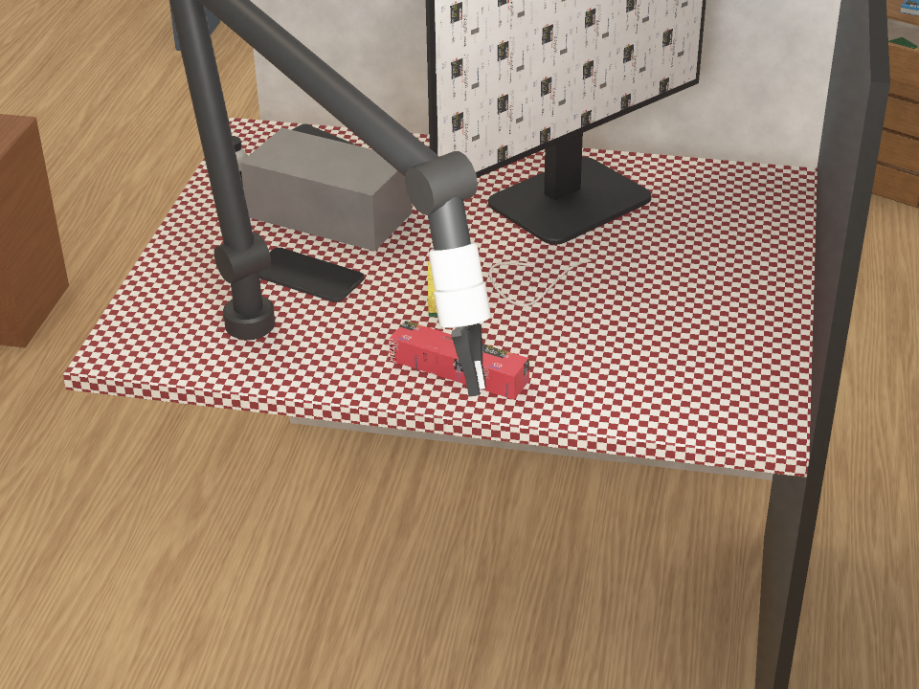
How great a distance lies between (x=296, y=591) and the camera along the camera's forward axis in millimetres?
2938

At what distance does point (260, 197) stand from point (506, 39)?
1.534 feet

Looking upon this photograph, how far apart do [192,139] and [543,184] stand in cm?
206.6

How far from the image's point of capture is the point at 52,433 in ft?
10.88

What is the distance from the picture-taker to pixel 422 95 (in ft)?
9.20

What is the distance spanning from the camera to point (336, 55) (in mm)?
2792

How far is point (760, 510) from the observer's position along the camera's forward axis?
3.10m

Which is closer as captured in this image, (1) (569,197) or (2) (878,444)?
(1) (569,197)

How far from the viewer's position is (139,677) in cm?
277.3

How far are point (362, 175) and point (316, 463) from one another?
3.387 ft

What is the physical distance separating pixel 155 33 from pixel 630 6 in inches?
112.35

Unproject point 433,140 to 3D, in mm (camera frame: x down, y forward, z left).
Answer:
(-287, 2198, 37)

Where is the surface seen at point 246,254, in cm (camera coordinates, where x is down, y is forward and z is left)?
(-12.2, 210.7, 28.7)

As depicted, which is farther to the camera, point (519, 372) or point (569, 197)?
point (569, 197)

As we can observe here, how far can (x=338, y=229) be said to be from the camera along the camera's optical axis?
2.36 m

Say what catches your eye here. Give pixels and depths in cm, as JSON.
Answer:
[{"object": "box", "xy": [325, 188], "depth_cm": 232.8}]

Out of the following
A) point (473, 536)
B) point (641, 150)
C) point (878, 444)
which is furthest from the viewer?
point (878, 444)

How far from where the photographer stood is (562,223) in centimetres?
239.1
